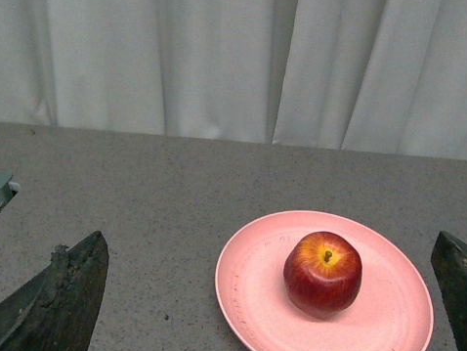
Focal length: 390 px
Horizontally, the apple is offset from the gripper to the right.
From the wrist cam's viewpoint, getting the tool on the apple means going down.
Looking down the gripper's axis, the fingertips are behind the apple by 19.5 centimetres.
